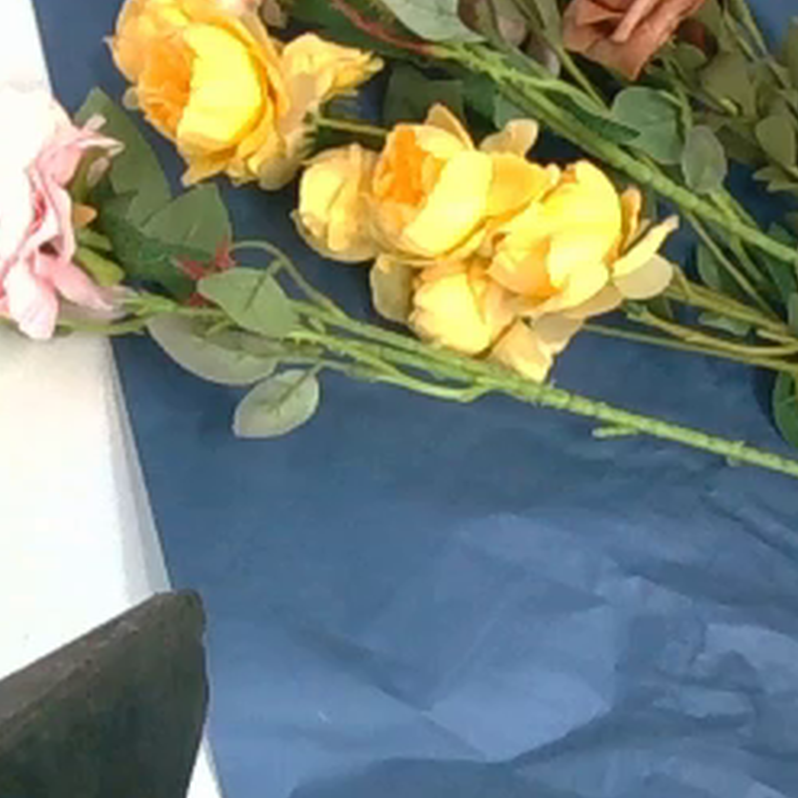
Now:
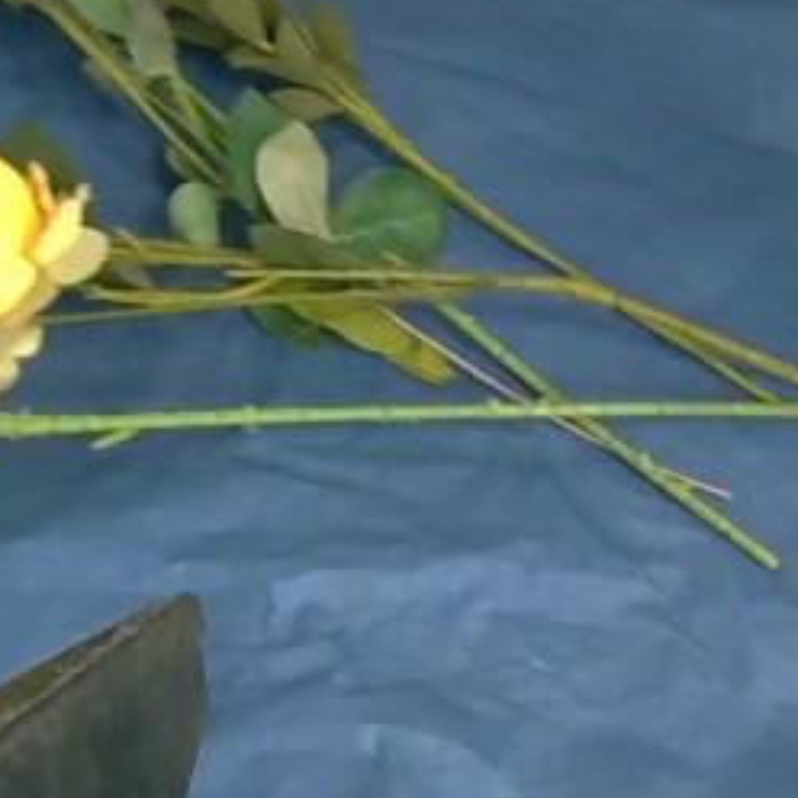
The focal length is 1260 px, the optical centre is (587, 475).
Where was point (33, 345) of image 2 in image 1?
[563, 344]
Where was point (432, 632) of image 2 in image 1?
out of view
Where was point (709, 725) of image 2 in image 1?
out of view
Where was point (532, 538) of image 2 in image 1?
out of view
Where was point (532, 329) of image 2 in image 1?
out of view
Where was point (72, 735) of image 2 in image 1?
on the gripper
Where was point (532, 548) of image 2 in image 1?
out of view
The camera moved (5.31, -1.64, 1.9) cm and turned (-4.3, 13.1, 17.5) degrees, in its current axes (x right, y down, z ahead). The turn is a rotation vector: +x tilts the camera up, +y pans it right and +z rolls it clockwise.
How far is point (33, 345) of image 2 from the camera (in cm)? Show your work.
Same point in image 1: (563, 344)
Lens distortion: small
With the camera's turn undone = (563, 344) rotated by (4.3, -13.1, -17.5) degrees = (215, 301)
Parallax in x = 215 - 33 = 182 px
Pixels from centre = 215 - 587 = -372 px
Depth = (focal length · move right - pixels from centre · move ahead) / parallax = (1260 · 5.31 - (-372) · 1.9) / 182 = (6690.6 - (-706.8)) / 182 = 7397.4 / 182 = 40.6 cm
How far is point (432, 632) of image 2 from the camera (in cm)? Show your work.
Same point in image 1: out of view, so can't triangulate
Estimated depth ≈ 40.0 cm
